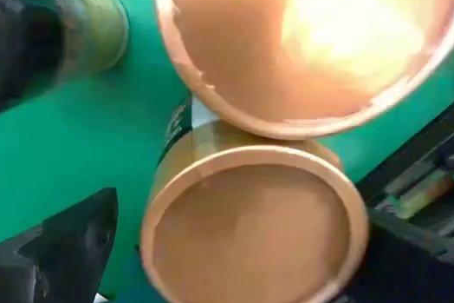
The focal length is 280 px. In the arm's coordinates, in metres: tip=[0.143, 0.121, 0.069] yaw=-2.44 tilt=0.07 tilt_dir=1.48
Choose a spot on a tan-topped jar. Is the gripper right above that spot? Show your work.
Tan-topped jar: pixel (256, 224)
Going straight down, the gripper lands at: (215, 199)
Gap right in the picture: about 0.010 m
Gap up in the picture: about 0.013 m (as if seen from straight overhead; perspective puts the point's pixel below the landing spot)
Picture right, in the arm's axes = (cos(yaw), sin(yaw)) = (cos(-2.44), sin(-2.44)) = (-0.764, -0.645)
Picture up, in the arm's axes = (-sin(yaw), cos(yaw)) = (0.645, -0.764)
Move = gap right * picture right + gap up * picture up = 0.010 * (-0.764, -0.645) + 0.013 * (0.645, -0.764) = (0.001, -0.016) m
Target = tip + move = (0.143, 0.121) + (0.001, -0.016) = (0.144, 0.105) m
Distance to move = sqrt(0.001^2 + (-0.016)^2) = 0.016 m
Lined up (within 0.02 m)? 0.016 < 0.02, so yes
